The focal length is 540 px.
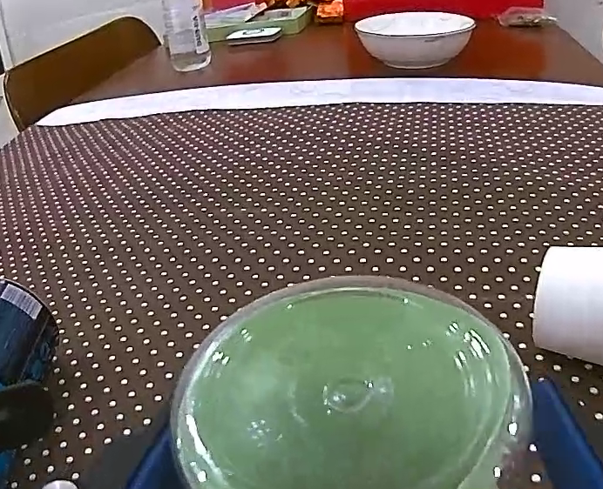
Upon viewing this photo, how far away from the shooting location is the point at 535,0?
0.909m

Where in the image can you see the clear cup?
(358, 475)

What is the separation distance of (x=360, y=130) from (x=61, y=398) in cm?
36.9

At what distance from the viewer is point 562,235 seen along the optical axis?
0.336 m

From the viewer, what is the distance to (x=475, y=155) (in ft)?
1.457

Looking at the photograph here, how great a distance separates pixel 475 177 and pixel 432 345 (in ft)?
1.136

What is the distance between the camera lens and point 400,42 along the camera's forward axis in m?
0.654

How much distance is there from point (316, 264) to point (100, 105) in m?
0.531

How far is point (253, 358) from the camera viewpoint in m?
0.103

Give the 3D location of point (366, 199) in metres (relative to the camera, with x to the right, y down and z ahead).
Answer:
(0.049, -0.034, 0.409)

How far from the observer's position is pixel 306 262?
35.4cm

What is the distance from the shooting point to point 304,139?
0.520 metres

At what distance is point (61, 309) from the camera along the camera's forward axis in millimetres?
349

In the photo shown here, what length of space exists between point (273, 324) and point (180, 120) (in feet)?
1.810

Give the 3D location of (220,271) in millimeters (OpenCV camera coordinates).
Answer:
(-55, 18, 358)

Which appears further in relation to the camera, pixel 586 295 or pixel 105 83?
pixel 105 83

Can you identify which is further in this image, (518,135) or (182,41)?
(182,41)

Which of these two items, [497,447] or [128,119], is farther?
[128,119]
